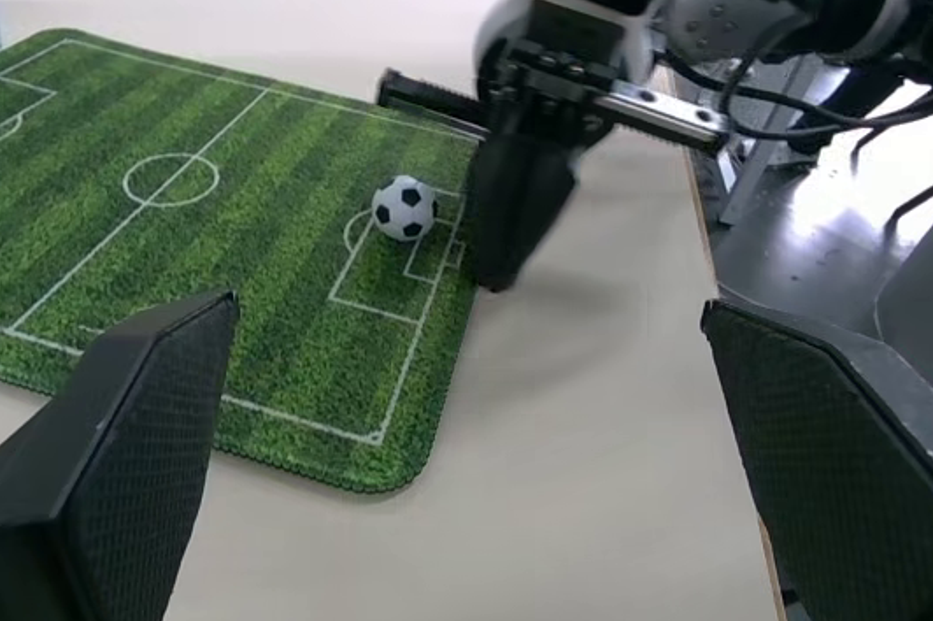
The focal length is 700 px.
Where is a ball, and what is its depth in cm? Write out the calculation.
Pixel: (404, 207)
Endpoints: (403, 176), (403, 241)
Apparent span = 241 - 176 = 65 px
Real span: about 2.3 cm
Distance = focal length * real span / apparent span = 700 * 2.3 / 65 = 24.8 cm
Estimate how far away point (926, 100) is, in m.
0.336
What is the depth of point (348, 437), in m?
0.178
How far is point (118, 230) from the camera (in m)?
0.232
